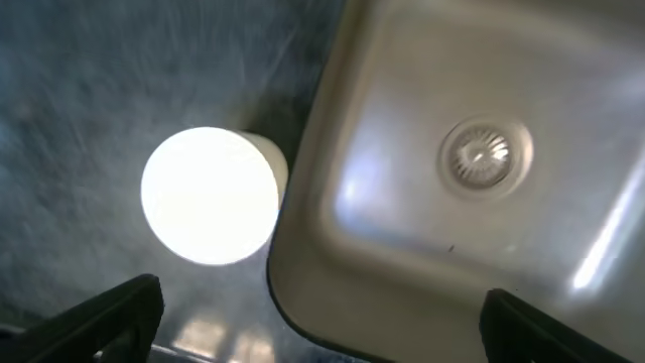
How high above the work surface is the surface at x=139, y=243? 0.0cm
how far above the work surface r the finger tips 17.1cm
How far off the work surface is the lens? 26.1cm
